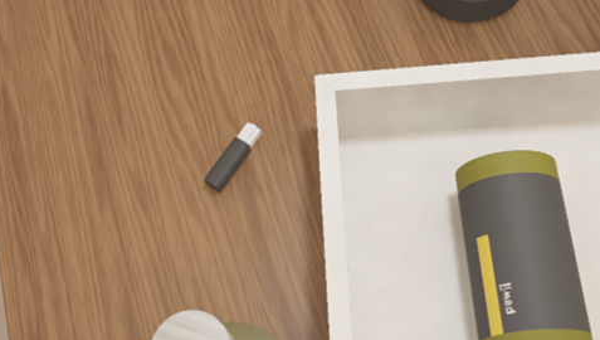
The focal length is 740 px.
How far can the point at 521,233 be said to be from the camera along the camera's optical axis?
447 millimetres

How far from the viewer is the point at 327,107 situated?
1.572ft

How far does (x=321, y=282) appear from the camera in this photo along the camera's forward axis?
51.2 centimetres

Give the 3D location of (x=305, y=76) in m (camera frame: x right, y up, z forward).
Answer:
(0.004, 0.073, 0.576)

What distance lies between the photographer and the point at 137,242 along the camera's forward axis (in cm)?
53.3

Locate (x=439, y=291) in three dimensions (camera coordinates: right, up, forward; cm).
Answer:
(9.2, -8.0, 50.1)

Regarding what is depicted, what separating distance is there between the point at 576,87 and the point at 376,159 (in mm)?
140

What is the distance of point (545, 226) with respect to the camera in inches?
17.68

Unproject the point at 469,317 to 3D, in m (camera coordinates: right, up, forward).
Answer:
(0.109, -0.095, 0.493)

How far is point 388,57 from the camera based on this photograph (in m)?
0.577

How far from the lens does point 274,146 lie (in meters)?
0.554

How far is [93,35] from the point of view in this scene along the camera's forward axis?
607mm

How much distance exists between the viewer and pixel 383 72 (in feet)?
1.595
